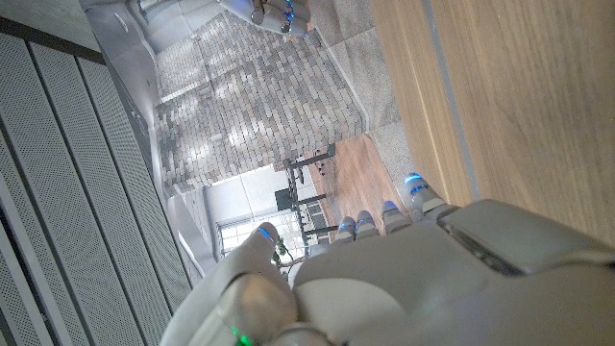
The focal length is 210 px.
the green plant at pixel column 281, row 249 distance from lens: 0.700 m.
